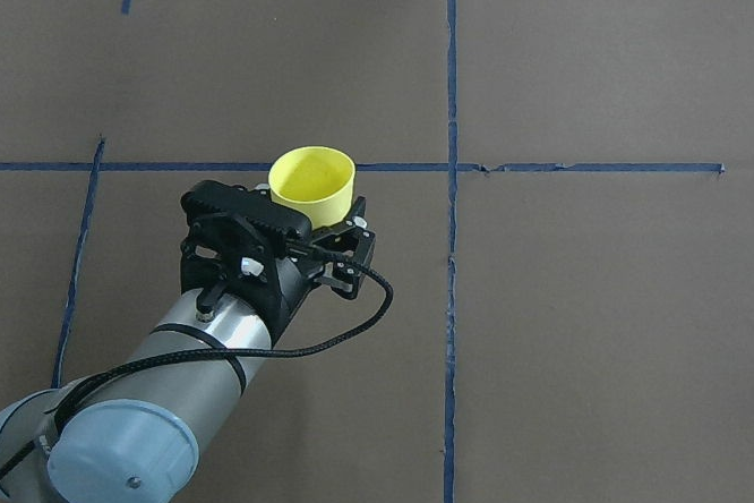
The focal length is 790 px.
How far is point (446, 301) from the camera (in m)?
0.843
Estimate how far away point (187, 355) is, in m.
0.507
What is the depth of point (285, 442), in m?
0.789
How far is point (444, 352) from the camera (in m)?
0.823
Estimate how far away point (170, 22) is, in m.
0.964
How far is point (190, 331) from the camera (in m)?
0.520
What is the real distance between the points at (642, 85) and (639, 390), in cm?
36.5
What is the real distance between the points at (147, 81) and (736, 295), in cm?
71.6
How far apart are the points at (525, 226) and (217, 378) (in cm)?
44.1
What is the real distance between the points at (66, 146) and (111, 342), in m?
0.244
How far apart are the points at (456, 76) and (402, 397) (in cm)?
38.7
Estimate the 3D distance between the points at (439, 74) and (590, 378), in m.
0.400
